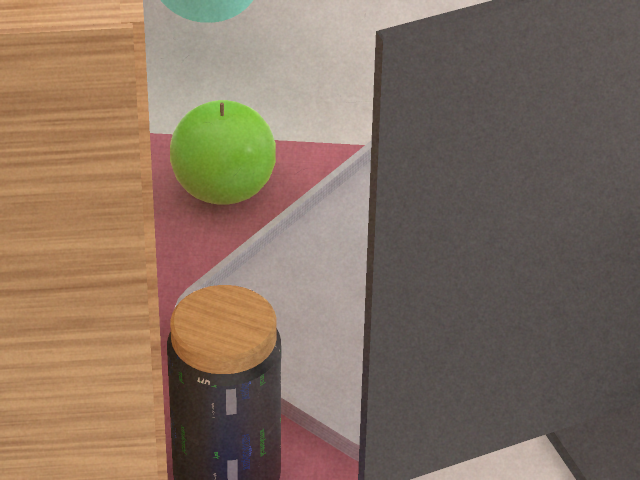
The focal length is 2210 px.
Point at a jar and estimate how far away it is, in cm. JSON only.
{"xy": [225, 386], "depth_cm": 125.6}
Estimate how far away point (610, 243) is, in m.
1.193
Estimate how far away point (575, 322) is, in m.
1.226
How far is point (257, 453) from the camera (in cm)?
130.5
